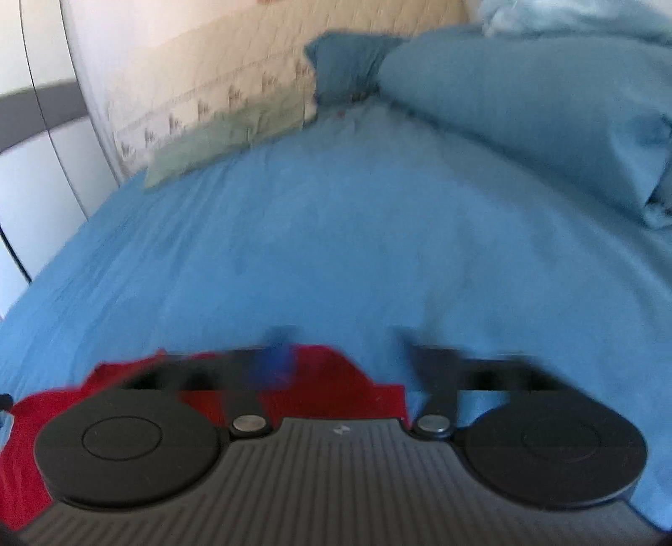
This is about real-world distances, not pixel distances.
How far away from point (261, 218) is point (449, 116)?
352mm

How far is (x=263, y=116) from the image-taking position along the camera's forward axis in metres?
0.93

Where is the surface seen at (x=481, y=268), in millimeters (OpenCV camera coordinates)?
(108, 1, 223)

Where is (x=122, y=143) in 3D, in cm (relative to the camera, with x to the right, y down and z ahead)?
(-103.1, -58.8, 113.8)

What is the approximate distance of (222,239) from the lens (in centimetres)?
42.6

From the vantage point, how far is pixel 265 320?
250mm

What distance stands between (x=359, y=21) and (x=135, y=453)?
4.848ft

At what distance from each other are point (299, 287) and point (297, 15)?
1.32m

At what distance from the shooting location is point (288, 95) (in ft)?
3.74

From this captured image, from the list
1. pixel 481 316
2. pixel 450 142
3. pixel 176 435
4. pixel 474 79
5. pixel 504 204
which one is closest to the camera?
pixel 176 435

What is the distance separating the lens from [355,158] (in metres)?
0.56

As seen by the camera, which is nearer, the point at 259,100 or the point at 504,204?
the point at 504,204

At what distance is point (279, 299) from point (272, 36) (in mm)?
1280

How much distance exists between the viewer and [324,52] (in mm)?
1032

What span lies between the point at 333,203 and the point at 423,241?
0.17 m

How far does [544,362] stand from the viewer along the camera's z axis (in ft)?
0.47

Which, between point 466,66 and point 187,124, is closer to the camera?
point 466,66

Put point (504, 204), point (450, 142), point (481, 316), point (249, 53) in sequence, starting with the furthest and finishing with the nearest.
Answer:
point (249, 53)
point (450, 142)
point (504, 204)
point (481, 316)

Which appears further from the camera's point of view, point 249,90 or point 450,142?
point 249,90

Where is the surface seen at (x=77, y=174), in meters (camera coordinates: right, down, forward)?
(-1.255, -0.440, 1.053)

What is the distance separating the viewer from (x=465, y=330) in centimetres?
18.3

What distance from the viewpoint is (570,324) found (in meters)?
0.15

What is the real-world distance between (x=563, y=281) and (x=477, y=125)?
12.09 inches
